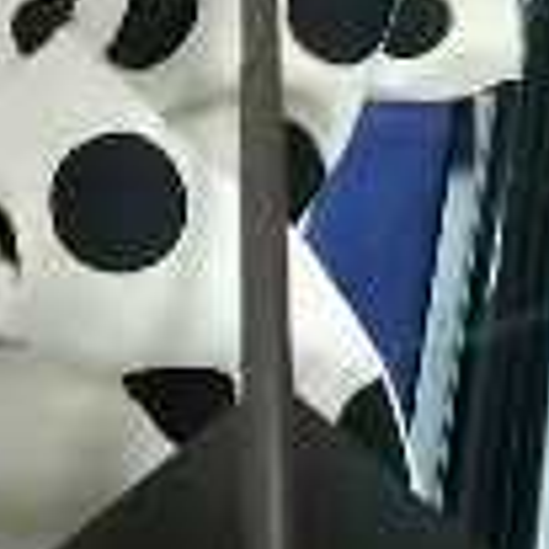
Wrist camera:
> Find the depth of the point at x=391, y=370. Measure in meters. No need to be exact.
0.38
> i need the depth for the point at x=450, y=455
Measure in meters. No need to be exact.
0.38
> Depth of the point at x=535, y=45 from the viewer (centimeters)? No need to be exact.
46
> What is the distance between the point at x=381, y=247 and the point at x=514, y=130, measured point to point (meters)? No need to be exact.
0.07
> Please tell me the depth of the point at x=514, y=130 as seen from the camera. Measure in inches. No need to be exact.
17
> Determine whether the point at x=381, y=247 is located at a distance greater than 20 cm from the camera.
Yes.
